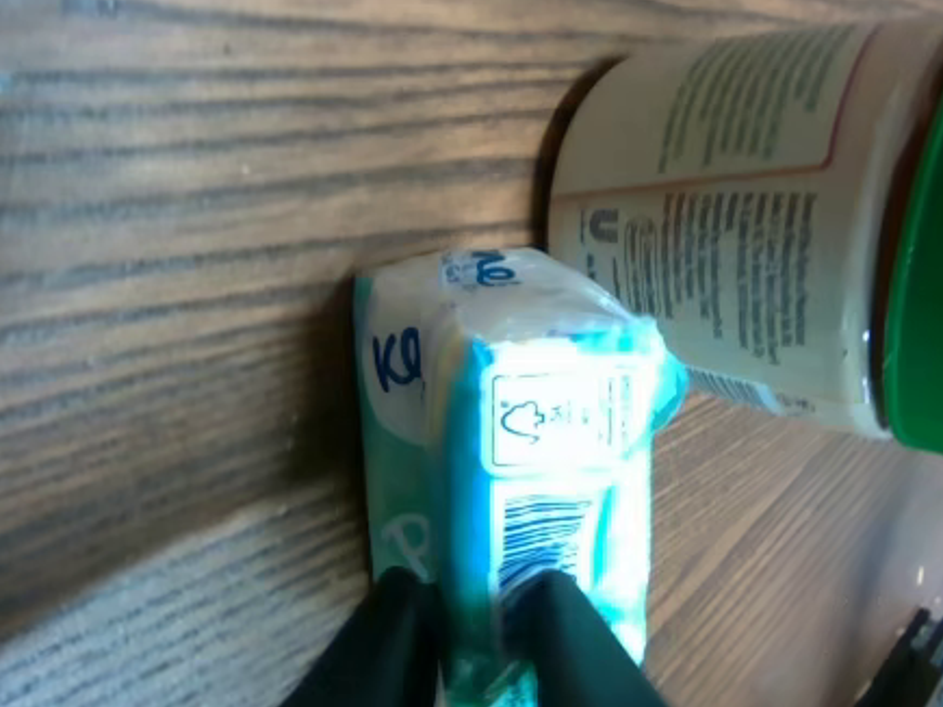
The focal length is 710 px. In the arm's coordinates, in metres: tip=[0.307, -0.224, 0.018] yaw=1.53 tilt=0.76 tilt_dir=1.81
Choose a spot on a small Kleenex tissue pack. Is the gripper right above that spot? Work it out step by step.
Small Kleenex tissue pack: pixel (519, 378)
Going straight down, the gripper lands at: (467, 606)
Error right in the image ≈ -0.001 m
Error up in the image ≈ 0.035 m
Image right, in the arm's axes = (cos(yaw), sin(yaw)) = (cos(1.53), sin(1.53)) = (0.041, 0.999)
Image up, in the arm's axes = (-sin(yaw), cos(yaw)) = (-0.999, 0.041)
Move = error right × image right + error up × image up = -0.001 × (0.041, 0.999) + 0.035 × (-0.999, 0.041) = (-0.035, 0.000) m
New position = tip + move = (0.307, -0.224) + (-0.035, 0.000) = (0.272, -0.224) m
Length of the move = √((-0.035)² + 0.000²) = 0.035 m
Lined up (within 0.02 m)? 0.035 ≥ 0.02, so no
